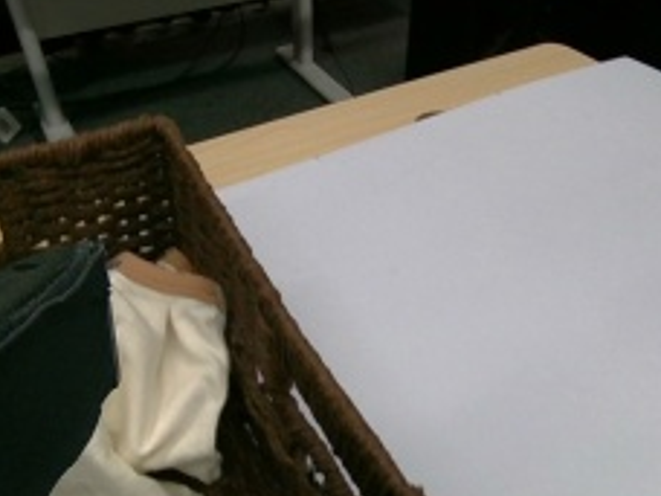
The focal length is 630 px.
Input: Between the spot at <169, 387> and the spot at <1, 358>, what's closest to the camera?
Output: The spot at <1, 358>.
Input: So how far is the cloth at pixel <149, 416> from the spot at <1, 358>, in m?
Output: 0.221 meters.
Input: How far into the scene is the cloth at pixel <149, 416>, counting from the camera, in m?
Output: 0.275 meters.
